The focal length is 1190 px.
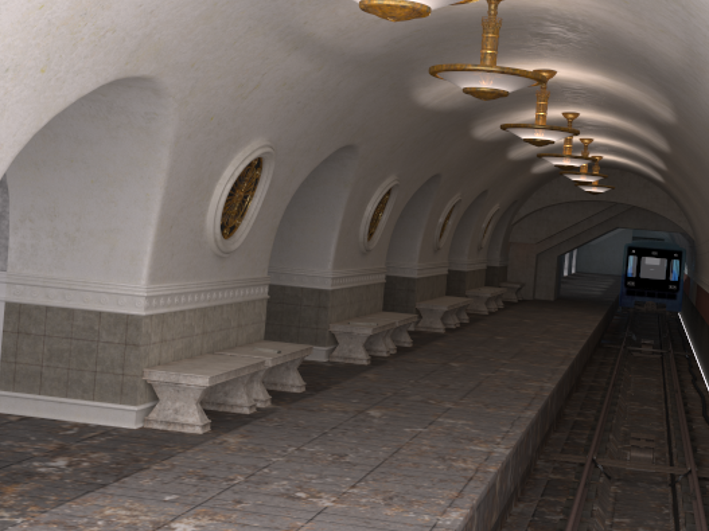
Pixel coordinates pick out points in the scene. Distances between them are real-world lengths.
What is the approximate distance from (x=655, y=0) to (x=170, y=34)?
346cm

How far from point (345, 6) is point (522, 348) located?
11162 mm

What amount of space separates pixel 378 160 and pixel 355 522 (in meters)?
9.06

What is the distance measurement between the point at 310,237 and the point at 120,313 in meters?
6.04

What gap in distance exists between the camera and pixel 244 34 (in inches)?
370

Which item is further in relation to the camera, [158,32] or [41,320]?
[41,320]

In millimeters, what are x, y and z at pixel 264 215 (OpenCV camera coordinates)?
(-967, -538, 12976)

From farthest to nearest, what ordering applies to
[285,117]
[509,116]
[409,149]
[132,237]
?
1. [509,116]
2. [409,149]
3. [285,117]
4. [132,237]

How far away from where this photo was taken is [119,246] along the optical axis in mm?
10423

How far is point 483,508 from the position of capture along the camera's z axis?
9.04 meters

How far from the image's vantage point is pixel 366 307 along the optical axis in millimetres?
18347

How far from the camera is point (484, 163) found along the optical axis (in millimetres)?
23103

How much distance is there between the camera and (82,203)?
1045 centimetres

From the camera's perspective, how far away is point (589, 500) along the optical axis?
1347 centimetres

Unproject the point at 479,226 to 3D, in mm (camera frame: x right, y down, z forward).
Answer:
(2992, -933, 28390)

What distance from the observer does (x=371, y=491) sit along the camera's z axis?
340 inches

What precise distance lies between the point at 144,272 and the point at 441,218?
42.9ft

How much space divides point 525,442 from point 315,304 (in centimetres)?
501

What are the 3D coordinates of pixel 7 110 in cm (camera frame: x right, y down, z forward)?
(-212, -95, 748)

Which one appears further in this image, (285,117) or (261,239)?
(261,239)

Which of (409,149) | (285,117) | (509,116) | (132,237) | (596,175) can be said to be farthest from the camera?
(596,175)

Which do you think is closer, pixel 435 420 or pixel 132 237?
pixel 132 237

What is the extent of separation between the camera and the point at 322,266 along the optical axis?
16244mm
